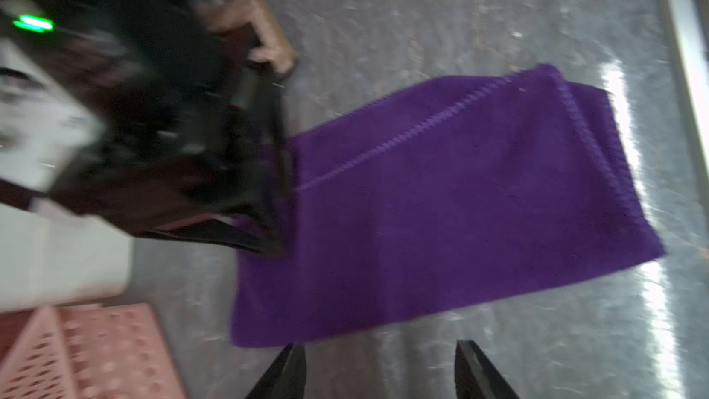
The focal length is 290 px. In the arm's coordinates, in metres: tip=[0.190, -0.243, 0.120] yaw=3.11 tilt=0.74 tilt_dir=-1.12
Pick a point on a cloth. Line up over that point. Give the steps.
Cloth: pixel (439, 213)
Going straight down, the gripper lands at: (444, 298)
Gap right in the image ≈ -0.002 m
Gap up in the image ≈ 0.054 m
Image right, in the arm's axes = (cos(yaw), sin(yaw)) = (cos(3.11), sin(3.11)) = (-1.000, 0.032)
Image up, in the arm's axes = (-sin(yaw), cos(yaw)) = (-0.032, -1.000)
Move = gap right · image right + gap up · image up = -0.002 · (-1.000, 0.032) + 0.054 · (-0.032, -1.000) = (0.000, -0.054) m
Goal = tip + move = (0.190, -0.243) + (0.000, -0.054) = (0.190, -0.297) m
Distance to move = √(0.000² + (-0.054)²) = 0.054 m
Lined up already (within 0.02 m)? 0.054 ≥ 0.02, so no
